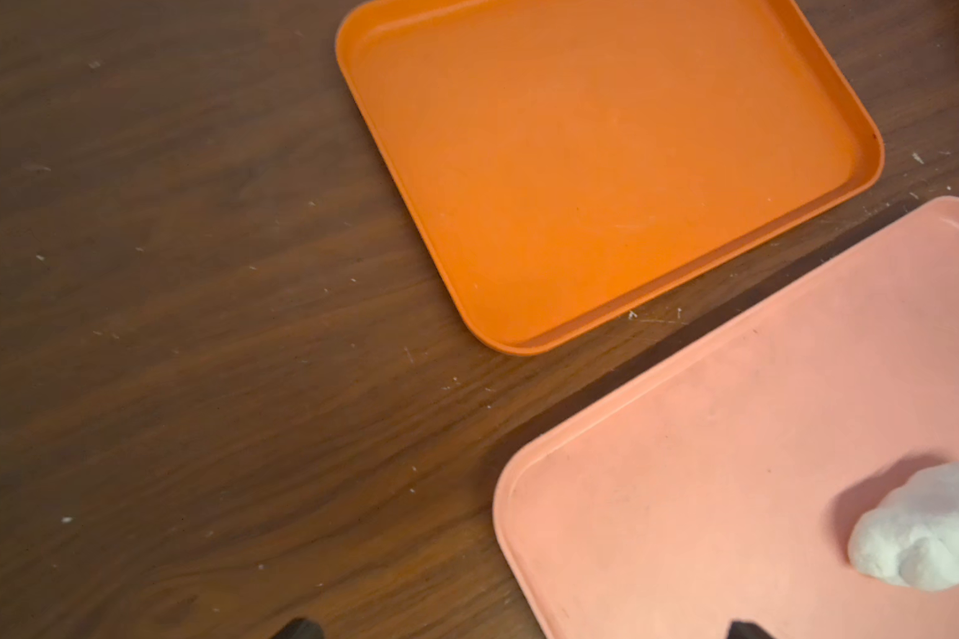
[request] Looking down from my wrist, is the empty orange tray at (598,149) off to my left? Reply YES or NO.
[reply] NO
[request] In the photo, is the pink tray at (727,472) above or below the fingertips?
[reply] above
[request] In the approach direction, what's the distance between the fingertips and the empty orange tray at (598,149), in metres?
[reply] approx. 0.232 metres
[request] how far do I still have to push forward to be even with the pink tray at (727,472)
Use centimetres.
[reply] approx. 12.4 centimetres
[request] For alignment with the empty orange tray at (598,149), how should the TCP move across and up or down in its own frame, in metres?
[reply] right: 0.051 metres, then up: 0.087 metres
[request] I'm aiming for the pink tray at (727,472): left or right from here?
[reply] right
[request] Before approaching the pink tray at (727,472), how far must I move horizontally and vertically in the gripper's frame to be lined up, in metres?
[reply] right: 0.118 metres, then down: 0.065 metres
